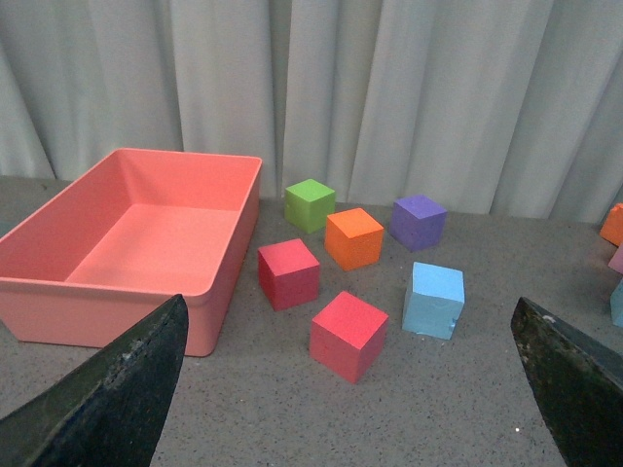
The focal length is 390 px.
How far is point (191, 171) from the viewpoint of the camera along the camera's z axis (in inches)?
25.29

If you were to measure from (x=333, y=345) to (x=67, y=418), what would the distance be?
35.1 centimetres

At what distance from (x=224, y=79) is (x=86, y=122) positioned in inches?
11.18

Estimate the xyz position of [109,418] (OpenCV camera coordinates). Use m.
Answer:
(-0.035, 0.031, 0.067)

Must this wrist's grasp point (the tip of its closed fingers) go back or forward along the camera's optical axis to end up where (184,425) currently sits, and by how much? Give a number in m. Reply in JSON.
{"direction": "forward", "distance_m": 0.254}

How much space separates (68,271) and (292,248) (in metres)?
0.300

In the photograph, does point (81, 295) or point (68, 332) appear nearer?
point (81, 295)

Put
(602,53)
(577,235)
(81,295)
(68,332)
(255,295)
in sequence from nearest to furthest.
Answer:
(81,295) < (68,332) < (255,295) < (602,53) < (577,235)

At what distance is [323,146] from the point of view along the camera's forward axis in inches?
26.46

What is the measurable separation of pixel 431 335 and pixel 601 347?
40.5 centimetres

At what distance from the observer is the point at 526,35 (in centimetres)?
55.3

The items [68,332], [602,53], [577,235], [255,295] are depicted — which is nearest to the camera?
[68,332]

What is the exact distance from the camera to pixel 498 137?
25.31 inches

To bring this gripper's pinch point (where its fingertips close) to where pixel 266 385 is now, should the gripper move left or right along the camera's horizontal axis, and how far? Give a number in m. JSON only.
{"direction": "left", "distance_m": 0.056}

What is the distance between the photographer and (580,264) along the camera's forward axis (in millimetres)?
609

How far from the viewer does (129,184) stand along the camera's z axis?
0.659m

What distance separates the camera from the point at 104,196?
59.4cm

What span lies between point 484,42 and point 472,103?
0.288 feet

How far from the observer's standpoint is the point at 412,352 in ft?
1.452

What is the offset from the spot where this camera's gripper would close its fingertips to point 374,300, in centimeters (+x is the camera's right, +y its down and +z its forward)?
(7.3, 6.2, 41.1)

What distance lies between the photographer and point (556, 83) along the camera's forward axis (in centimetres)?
60.3

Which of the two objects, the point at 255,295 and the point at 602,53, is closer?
the point at 255,295

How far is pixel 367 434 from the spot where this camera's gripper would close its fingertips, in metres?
0.308

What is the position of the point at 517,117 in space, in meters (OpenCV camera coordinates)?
(0.337, -0.200, 0.630)

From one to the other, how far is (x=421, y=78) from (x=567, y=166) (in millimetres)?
298

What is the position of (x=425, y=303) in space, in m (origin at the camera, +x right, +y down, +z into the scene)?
(0.131, 0.073, 0.442)

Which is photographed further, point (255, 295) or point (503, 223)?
point (503, 223)
